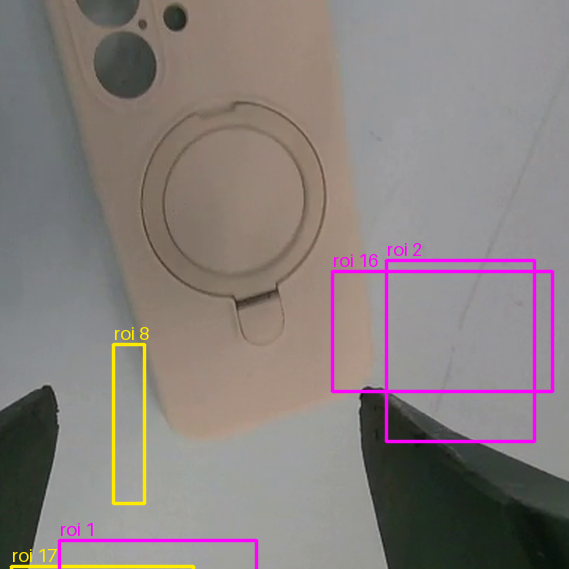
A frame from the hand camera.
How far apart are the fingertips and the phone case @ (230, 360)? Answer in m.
0.042 m
